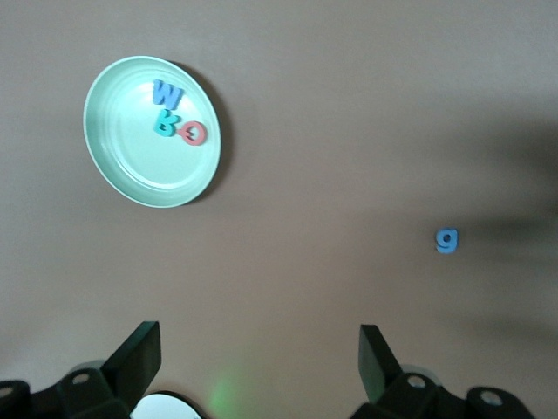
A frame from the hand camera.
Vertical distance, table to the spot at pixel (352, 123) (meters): 0.000
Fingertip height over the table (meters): 0.311
